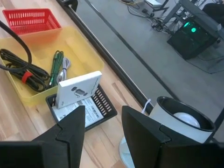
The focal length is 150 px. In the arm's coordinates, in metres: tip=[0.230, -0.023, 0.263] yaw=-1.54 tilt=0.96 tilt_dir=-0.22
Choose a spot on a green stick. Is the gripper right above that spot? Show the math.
Green stick: at (57, 63)
Going straight down, the gripper lands at: (51, 157)
Error right in the image ≈ -0.020 m (measured in the arm's xy plane; from this camera angle, the point appears right of the landing spot)
Error up in the image ≈ 0.265 m
Image right, in the arm's axes = (cos(yaw), sin(yaw)) = (cos(-1.54), sin(-1.54)) = (0.031, -1.000)
Image up, in the arm's axes = (-sin(yaw), cos(yaw)) = (1.000, 0.031)
Move = error right * image right + error up * image up = -0.020 * (0.031, -1.000) + 0.265 * (1.000, 0.031) = (0.264, 0.028) m
Goal = tip + move = (0.230, -0.023) + (0.264, 0.028) = (0.494, 0.005) m
Distance to move = sqrt(0.264^2 + 0.028^2) = 0.265 m
Lined up (within 0.02 m)? 0.265 >= 0.02, so no
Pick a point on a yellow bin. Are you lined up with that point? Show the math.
Yellow bin: at (80, 46)
Going straight down, the gripper lands at: (51, 157)
Error right in the image ≈ 0.049 m
Error up in the image ≈ 0.346 m
Image right, in the arm's axes = (cos(yaw), sin(yaw)) = (cos(-1.54), sin(-1.54)) = (0.031, -1.000)
Image up, in the arm's axes = (-sin(yaw), cos(yaw)) = (1.000, 0.031)
Move = error right * image right + error up * image up = 0.049 * (0.031, -1.000) + 0.346 * (1.000, 0.031) = (0.348, -0.038) m
Goal = tip + move = (0.230, -0.023) + (0.348, -0.038) = (0.578, -0.061) m
Distance to move = sqrt(0.348^2 + (-0.038)^2) = 0.350 m
Lined up (within 0.02 m)? 0.350 >= 0.02, so no
